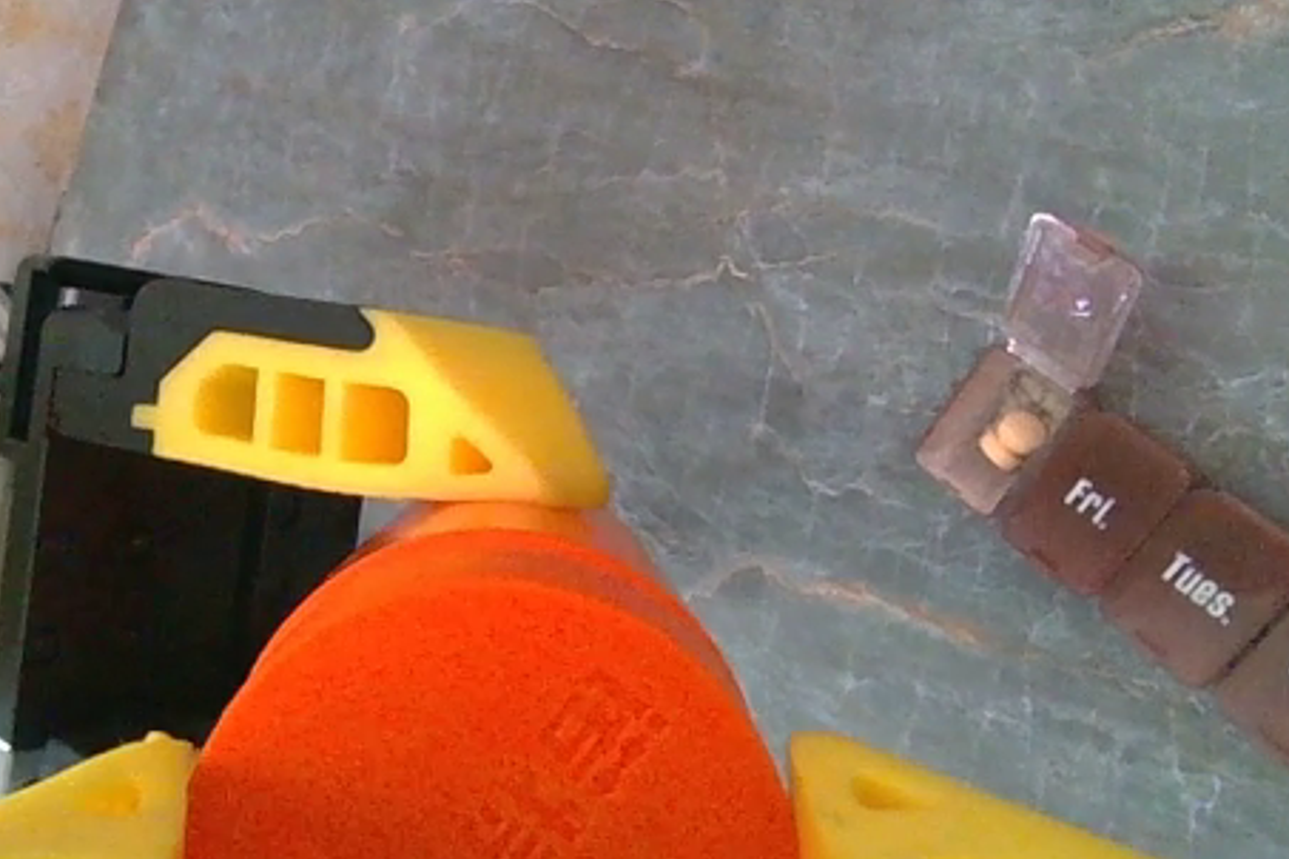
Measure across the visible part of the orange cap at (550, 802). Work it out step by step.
True span ≈ 4.2 cm
Endpoints: (192, 802), (786, 802)
Span in pixels = 786 − 192 = 594 px
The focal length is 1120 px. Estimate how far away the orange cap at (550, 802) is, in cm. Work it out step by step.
Distance = focal length × true span / span in pixels = 1120 × 4.2 / 594 = 7.9 cm
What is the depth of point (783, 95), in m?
0.342
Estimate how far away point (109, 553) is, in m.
0.183
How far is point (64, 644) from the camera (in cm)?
17.8
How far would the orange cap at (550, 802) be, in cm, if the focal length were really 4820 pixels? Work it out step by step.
Distance = focal length × true span / span in pixels = 4820 × 4.2 / 594 = 34.1 cm
